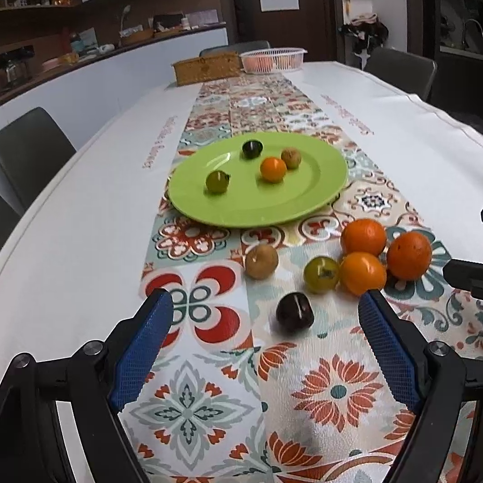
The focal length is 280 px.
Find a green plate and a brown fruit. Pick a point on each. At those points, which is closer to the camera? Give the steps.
Green plate: pixel (252, 201), depth ≈ 31.3 cm
Brown fruit: pixel (262, 258), depth ≈ 22.0 cm
Comparison: 22.0 < 31.3
Closer: brown fruit
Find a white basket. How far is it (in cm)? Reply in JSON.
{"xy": [264, 61], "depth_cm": 94.5}
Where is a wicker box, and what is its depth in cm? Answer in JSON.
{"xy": [222, 65], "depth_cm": 95.0}
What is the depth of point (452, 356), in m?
0.064
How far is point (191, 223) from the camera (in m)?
0.300
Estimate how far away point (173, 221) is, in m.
0.307
